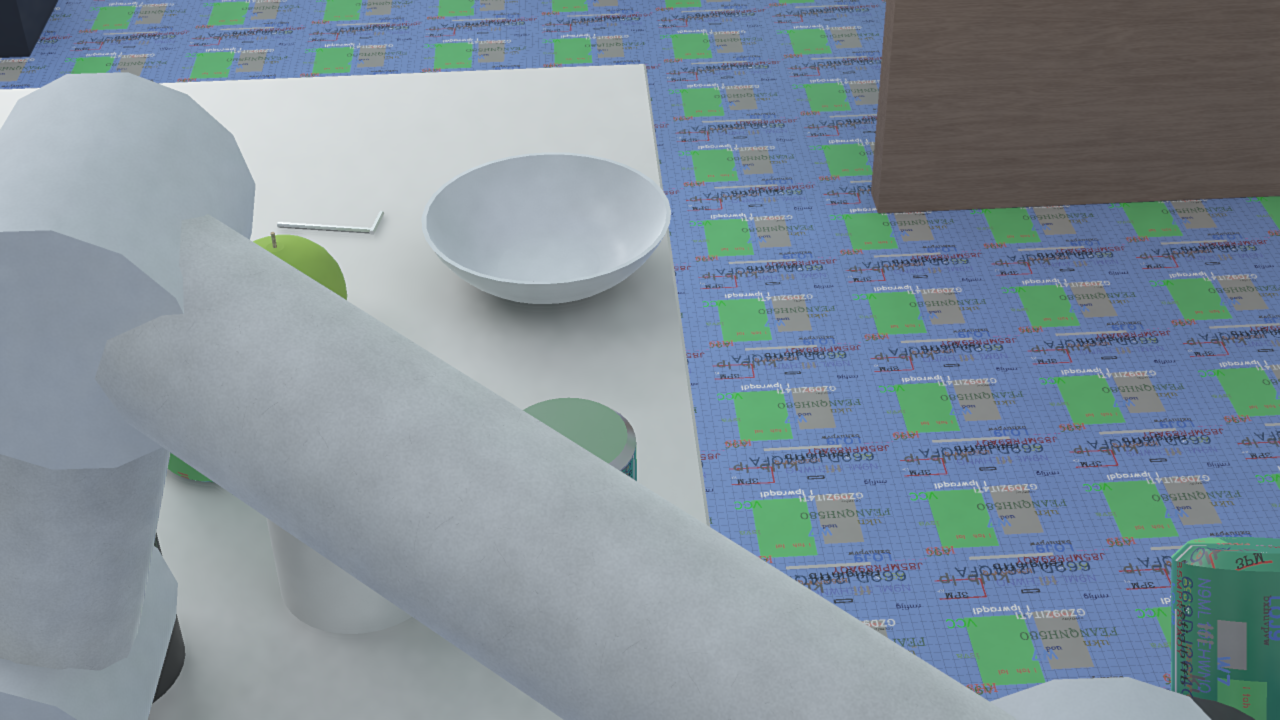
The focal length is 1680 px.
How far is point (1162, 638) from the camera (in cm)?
201.0
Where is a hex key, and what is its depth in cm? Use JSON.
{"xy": [332, 227], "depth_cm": 116.0}
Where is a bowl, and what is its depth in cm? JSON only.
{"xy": [546, 225], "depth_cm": 115.3}
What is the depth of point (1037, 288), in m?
2.61
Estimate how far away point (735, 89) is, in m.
3.15
